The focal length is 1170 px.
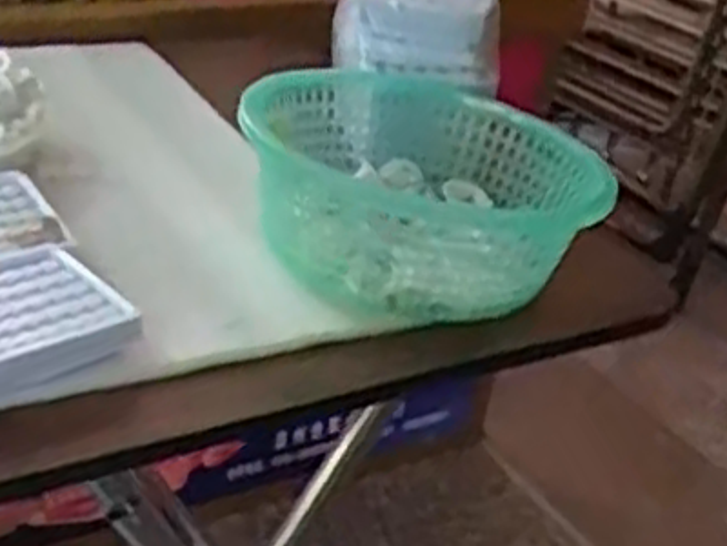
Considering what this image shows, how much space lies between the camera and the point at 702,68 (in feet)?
6.878

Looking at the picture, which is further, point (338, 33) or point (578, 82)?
point (578, 82)

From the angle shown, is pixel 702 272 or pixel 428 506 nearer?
pixel 428 506

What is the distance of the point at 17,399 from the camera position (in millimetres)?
615

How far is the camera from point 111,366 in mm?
639

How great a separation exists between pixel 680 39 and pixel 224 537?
134.2cm

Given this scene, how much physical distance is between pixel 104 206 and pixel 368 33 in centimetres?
23.7

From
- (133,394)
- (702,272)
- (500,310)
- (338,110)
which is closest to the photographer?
(133,394)

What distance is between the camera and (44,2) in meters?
1.162

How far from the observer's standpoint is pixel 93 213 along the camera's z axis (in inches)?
33.62

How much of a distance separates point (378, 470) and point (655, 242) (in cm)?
67.8

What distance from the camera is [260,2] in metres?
1.330

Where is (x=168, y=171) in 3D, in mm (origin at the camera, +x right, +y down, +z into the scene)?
(-202, -104, 1208)

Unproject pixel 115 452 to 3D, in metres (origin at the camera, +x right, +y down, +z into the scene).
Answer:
(-0.127, 0.092, 0.599)

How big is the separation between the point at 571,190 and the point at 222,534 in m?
1.033

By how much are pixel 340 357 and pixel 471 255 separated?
97mm

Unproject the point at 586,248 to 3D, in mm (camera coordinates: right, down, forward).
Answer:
(376, -41, 1978)

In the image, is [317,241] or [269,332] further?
[317,241]

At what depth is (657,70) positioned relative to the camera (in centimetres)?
234.2

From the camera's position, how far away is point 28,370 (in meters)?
0.612

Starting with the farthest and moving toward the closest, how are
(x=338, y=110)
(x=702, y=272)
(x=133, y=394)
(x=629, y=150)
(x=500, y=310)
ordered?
(x=629, y=150), (x=702, y=272), (x=338, y=110), (x=500, y=310), (x=133, y=394)

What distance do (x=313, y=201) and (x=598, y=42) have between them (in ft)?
5.525

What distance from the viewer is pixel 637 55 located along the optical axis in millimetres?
2326
